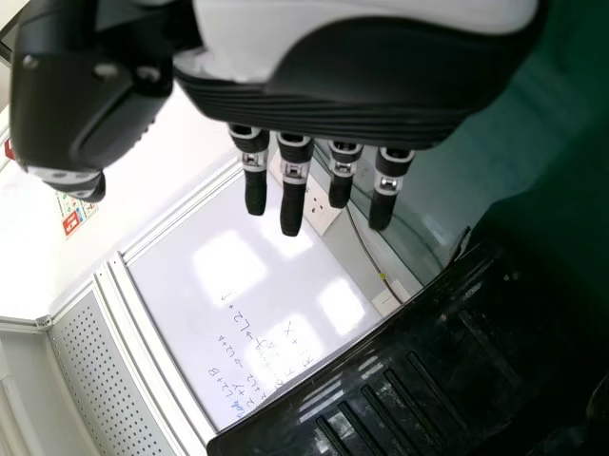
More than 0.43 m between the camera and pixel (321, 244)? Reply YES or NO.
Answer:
YES
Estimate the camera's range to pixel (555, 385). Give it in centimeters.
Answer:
Around 19 cm
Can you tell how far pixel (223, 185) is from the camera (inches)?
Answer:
Around 36 in
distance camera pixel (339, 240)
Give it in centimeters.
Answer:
Around 82 cm
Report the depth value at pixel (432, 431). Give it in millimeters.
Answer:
Around 195 mm
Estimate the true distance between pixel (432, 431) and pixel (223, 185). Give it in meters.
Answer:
Around 0.84 m
